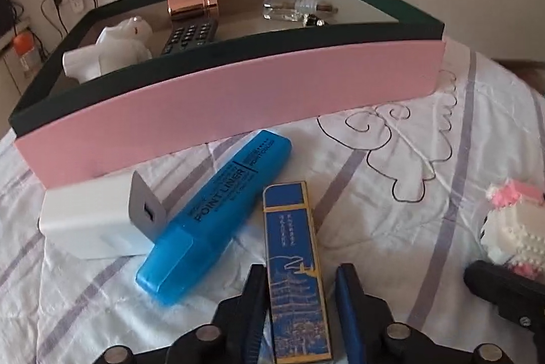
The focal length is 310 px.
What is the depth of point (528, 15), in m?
1.528
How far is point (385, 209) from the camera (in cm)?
14.2
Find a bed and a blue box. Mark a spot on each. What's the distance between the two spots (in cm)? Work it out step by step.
Bed: pixel (407, 175), depth ~ 15.5 cm
Blue box: pixel (297, 271), depth ~ 10.7 cm
Gap across the image ~ 6.8 cm
Depth gap = 15.5 - 10.7 = 4.8 cm
Straight-line distance = sqrt(gap across the image**2 + depth gap**2) = sqrt(6.8**2 + 4.8**2) = 8.3 cm
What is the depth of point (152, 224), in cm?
12.0
